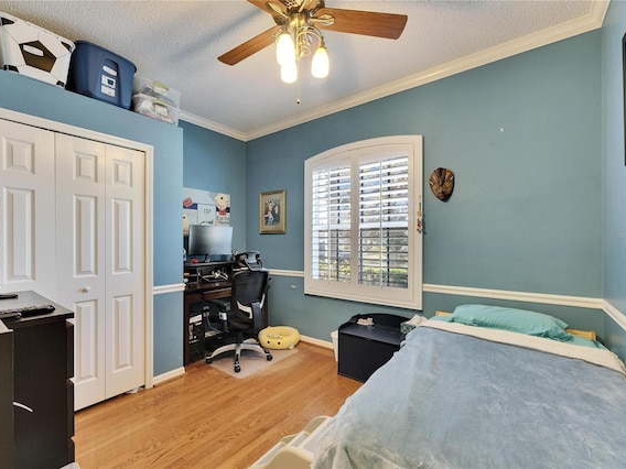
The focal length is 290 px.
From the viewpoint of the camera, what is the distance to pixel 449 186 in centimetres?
256

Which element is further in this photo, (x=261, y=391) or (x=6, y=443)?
(x=261, y=391)

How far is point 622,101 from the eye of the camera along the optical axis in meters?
1.62

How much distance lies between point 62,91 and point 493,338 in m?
3.35

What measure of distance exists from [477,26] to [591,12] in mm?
686

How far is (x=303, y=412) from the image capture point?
2.10m

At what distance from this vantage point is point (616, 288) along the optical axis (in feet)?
5.58

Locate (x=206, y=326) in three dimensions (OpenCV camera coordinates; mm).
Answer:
(-1173, 1010, 3093)

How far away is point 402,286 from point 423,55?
2.03 m

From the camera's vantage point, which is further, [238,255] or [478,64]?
[238,255]

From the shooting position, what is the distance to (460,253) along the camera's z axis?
2.54 m

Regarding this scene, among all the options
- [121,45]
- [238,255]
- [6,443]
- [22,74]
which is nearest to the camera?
[6,443]

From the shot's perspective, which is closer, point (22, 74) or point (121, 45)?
point (22, 74)

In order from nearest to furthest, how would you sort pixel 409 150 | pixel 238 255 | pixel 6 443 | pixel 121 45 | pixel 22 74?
1. pixel 6 443
2. pixel 22 74
3. pixel 121 45
4. pixel 409 150
5. pixel 238 255

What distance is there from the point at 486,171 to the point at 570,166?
51cm

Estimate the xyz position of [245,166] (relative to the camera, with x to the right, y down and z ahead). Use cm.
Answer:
(-101, -100, 419)

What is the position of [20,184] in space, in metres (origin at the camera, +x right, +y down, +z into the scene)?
(-1.90, -0.32, 1.78)

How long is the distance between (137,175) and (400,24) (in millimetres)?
2204

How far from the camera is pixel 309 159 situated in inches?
138

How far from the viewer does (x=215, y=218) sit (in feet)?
12.3

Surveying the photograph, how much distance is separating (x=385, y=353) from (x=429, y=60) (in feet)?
8.29

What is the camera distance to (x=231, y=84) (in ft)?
9.04

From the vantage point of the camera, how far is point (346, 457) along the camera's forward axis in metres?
0.93
